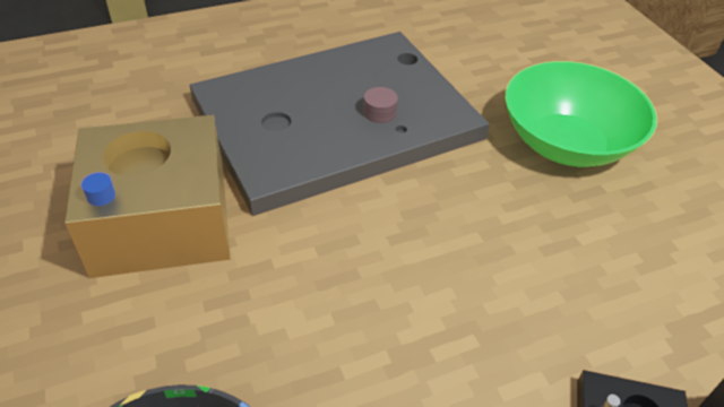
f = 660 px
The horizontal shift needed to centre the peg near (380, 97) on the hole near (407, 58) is 86 millimeters.
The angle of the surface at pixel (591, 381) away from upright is 90°.
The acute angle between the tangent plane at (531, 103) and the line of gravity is 42°.
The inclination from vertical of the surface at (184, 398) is 2°.
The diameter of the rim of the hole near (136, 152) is 47 millimeters.
